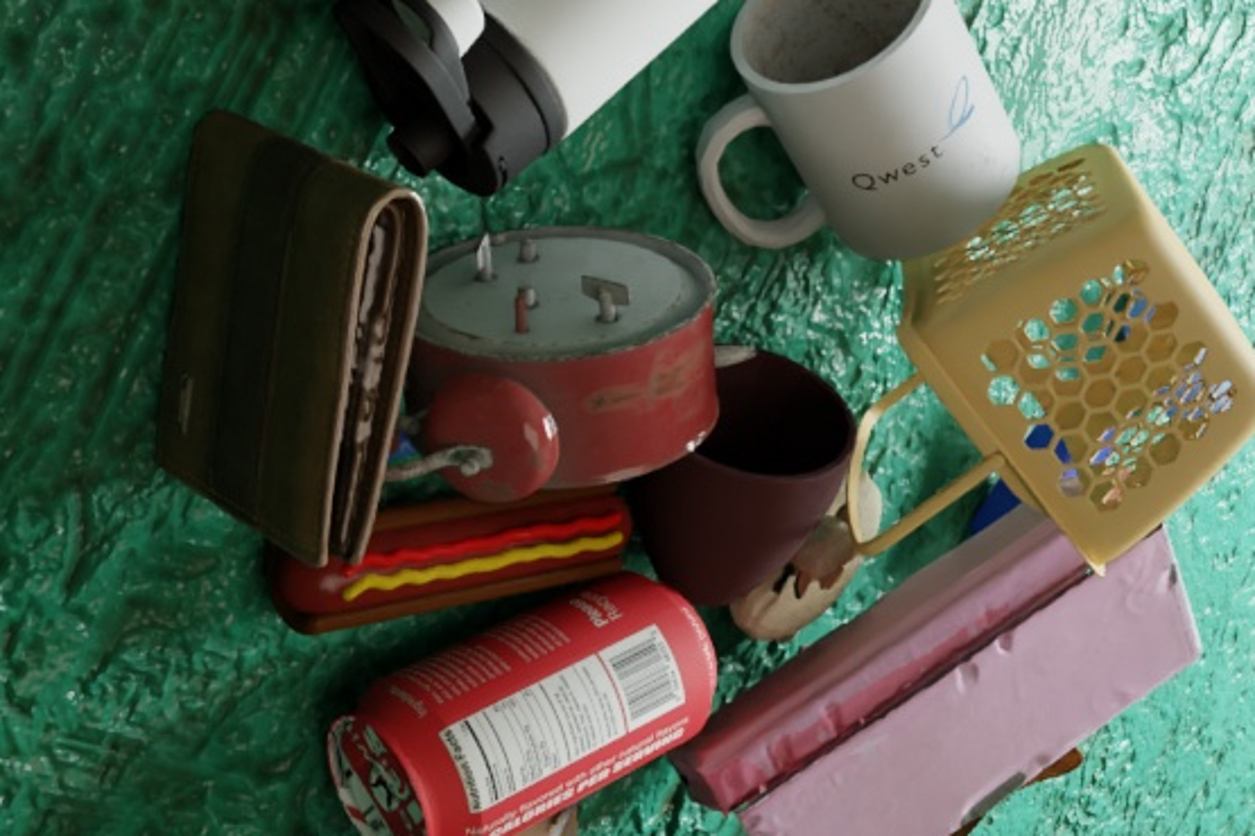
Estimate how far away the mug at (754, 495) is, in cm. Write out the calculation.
Endpoints: (818, 375), (665, 585)
Real span ≈ 10.5 cm
Apparent span = √((818 − 665)² + (585 − 375)²) = 260 px
Focal length ≈ 2070 px
Depth = focal length × real span / apparent span = 2070 × 10.5 / 260 = 83.6 cm
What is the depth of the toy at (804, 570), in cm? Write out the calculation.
Endpoints: (883, 495), (744, 636)
Real span ≈ 8.5 cm
Apparent span = √((883 − 744)² + (636 − 495)²) = 198 px
Depth = focal length × real span / apparent span = 2070 × 8.5 / 198 = 88.9 cm
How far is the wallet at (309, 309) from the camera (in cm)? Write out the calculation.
Endpoints: (318, 150), (248, 526)
Real span ≈ 11.7 cm
Apparent span = √((318 − 248)² + (526 − 150)²) = 382 px
Depth = focal length × real span / apparent span = 2070 × 11.7 / 382 = 63.4 cm
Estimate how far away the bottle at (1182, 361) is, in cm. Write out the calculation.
Endpoints: (1179, 307), (1179, 438)
Real span ≈ 6.7 cm
Apparent span = 438 − 307 = 131 px
Depth = focal length × real span / apparent span = 2070 × 6.7 / 131 = 105.9 cm
